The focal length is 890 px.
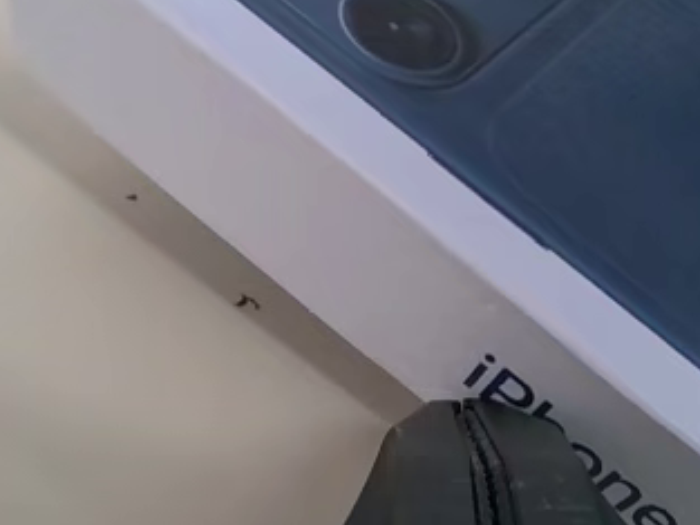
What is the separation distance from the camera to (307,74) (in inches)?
3.76

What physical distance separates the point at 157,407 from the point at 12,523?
0.022 metres

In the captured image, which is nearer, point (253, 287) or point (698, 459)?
point (698, 459)

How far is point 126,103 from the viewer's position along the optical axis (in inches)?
4.11

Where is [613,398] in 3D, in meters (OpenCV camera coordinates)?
(0.026, 0.013, 0.084)

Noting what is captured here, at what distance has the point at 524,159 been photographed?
9.9 centimetres

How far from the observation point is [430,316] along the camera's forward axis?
0.092 meters

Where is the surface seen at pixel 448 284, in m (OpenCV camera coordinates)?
(0.010, 0.002, 0.089)

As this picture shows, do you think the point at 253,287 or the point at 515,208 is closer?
the point at 515,208

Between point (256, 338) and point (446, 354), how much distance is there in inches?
1.26

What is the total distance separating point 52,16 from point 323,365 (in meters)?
0.053

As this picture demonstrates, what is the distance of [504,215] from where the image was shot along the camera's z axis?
0.092 m

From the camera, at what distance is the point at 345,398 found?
114 millimetres

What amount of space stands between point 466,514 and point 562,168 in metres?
0.047

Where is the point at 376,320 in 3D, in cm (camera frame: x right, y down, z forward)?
(0.3, 0.7, 9.8)

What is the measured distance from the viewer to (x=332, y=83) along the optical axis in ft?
0.314

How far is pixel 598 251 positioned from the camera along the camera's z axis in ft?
0.307

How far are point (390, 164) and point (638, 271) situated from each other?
1.14 inches

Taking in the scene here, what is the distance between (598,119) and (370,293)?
3.7 cm

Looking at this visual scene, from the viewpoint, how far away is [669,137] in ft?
0.365
